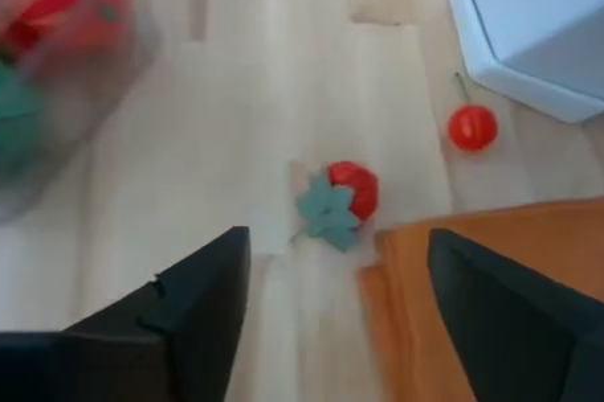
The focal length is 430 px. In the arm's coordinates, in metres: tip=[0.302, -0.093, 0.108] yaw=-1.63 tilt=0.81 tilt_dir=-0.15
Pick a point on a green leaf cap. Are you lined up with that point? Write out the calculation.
Green leaf cap: pixel (341, 199)
Going straight down, the gripper lands at: (303, 308)
Error right in the picture ≈ 0.017 m
Error up in the picture ≈ 0.049 m
Picture right, in the arm's axes = (cos(yaw), sin(yaw)) = (cos(-1.63), sin(-1.63)) = (-0.059, -0.998)
Picture up, in the arm's axes = (-sin(yaw), cos(yaw)) = (0.998, -0.059)
Move = error right × picture right + error up × picture up = 0.017 × (-0.059, -0.998) + 0.049 × (0.998, -0.059) = (0.048, -0.020) m
Goal = tip + move = (0.302, -0.093) + (0.048, -0.020) = (0.350, -0.113) m
Length of the move = √(0.048² + (-0.020)²) = 0.052 m
Lined up (within 0.02 m)? 0.052 ≥ 0.02, so no
